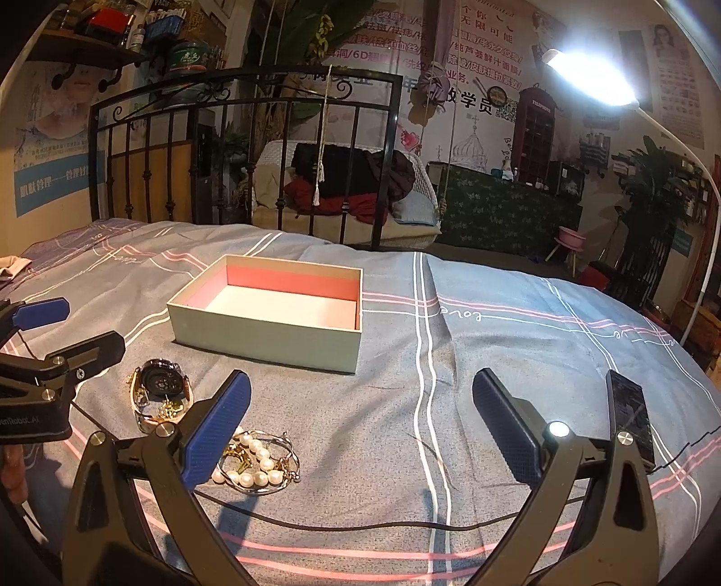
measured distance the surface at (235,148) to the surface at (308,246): 1.94 m
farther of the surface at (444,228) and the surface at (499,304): the surface at (444,228)
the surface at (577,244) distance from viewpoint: 2.11 m
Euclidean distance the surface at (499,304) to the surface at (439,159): 2.51 m
